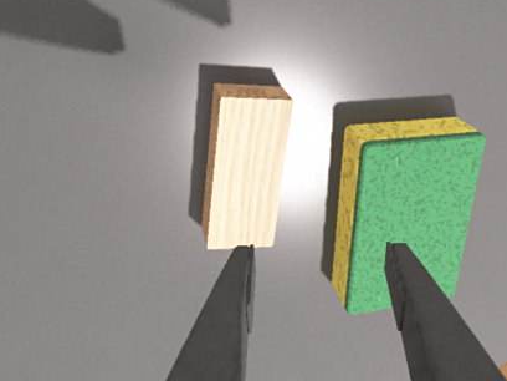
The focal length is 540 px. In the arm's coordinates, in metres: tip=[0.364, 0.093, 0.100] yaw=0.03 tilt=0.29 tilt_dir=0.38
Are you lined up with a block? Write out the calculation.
Block: at (245, 164)
Where the gripper would land: (260, 148)
Error right in the image ~ -0.008 m
Error up in the image ~ -0.008 m
Image right, in the arm's axes = (cos(yaw), sin(yaw)) = (cos(0.03), sin(0.03)) = (1.000, 0.030)
Image up, in the arm's axes = (-sin(yaw), cos(yaw)) = (-0.030, 1.000)
Move = error right * image right + error up * image up = -0.008 * (1.000, 0.030) + (-0.008) * (-0.030, 1.000) = (-0.008, -0.008) m
Target = tip + move = (0.364, 0.093) + (-0.008, -0.008) = (0.356, 0.085) m
Distance to move = sqrt((-0.008)**2 + (-0.008)**2) = 0.011 m
Lined up (within 0.02 m)? 0.011 < 0.02, so yes
